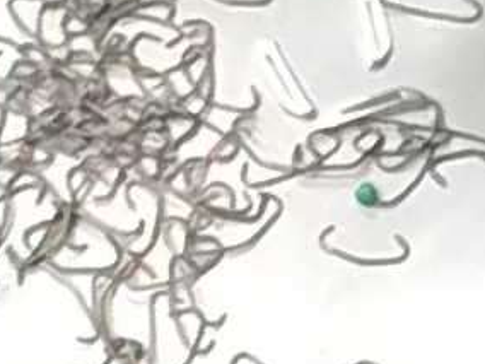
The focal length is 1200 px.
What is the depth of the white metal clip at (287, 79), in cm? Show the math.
Edge pixels: (258, 40), (308, 119)
Physical size ≈ 3.7 cm
Apparent size = sqrt((308 - 258)^2 + (119 - 40)^2) = 93 px
Distance = focal length * physical size / apparent size = 1200 * 3.7 / 93 = 47.7 cm
